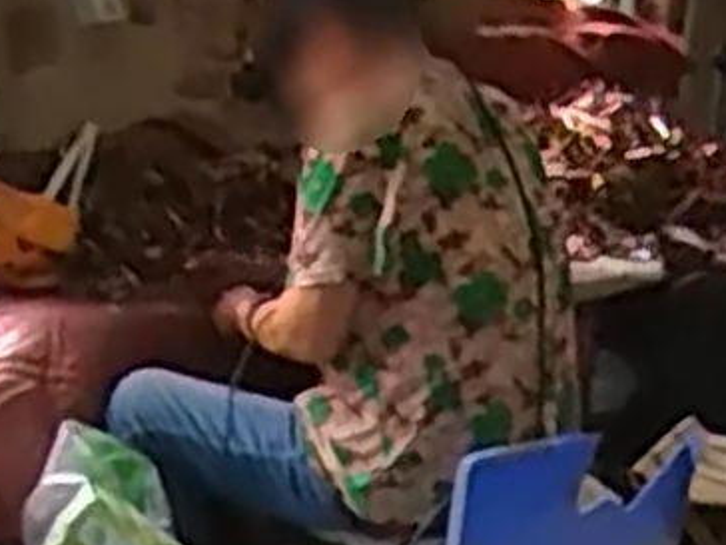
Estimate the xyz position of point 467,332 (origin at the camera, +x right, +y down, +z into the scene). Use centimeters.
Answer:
(12.1, 6.9, 182.3)

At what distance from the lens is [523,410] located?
1857 mm

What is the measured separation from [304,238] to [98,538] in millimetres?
420

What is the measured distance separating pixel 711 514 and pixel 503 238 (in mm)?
648

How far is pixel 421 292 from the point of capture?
181.7 centimetres

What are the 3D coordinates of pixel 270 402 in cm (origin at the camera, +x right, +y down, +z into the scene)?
(-11.2, 15.7, 190.5)

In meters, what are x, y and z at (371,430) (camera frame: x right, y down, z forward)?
(0.011, 0.185, 1.845)

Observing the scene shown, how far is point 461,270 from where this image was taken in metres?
1.82

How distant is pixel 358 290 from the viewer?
1.83 metres

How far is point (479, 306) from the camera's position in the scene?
5.982 feet

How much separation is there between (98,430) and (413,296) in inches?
16.53

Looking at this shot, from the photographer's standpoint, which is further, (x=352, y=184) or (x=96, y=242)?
(x=96, y=242)

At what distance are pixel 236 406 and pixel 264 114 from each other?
1091 millimetres

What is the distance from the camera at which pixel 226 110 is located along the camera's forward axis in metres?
2.87

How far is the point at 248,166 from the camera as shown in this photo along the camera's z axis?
9.027 feet

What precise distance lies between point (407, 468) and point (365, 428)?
0.07 meters

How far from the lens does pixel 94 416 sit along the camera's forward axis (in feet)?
6.53

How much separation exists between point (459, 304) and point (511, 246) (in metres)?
0.10

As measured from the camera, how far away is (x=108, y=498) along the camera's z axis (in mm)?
1860
